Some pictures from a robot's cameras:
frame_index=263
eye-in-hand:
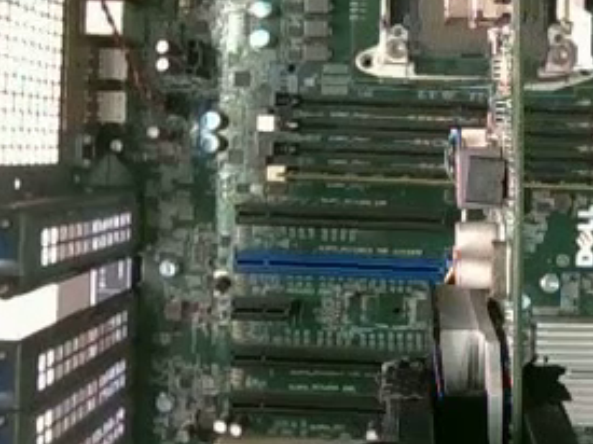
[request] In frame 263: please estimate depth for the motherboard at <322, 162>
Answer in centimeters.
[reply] Approximately 36.4 cm.
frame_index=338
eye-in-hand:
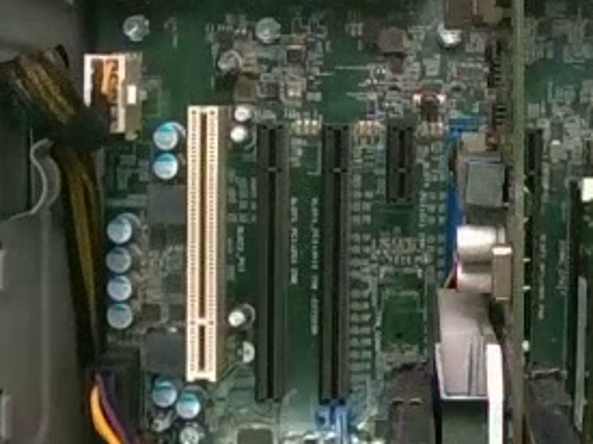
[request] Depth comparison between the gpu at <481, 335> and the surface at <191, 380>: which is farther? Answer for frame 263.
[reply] The surface at <191, 380> sits farther back.
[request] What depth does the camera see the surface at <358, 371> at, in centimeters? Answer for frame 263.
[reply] 37.1 cm.
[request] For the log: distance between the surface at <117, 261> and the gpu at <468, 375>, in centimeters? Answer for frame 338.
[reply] Best guess: 16.0 cm.
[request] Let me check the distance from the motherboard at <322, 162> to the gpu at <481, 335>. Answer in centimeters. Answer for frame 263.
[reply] I get 22.6 cm.
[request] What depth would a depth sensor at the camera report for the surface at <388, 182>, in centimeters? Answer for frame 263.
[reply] About 36.0 cm.
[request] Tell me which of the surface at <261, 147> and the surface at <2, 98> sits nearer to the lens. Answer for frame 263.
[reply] The surface at <2, 98> is in front.
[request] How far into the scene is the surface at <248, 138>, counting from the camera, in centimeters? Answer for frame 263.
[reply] That's 37.2 cm.
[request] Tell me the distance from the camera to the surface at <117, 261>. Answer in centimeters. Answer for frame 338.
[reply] Close to 27.8 cm.
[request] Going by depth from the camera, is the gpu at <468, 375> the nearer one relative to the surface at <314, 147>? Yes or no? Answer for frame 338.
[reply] Yes
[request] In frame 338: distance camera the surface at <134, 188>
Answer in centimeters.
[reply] That's 28.2 cm.
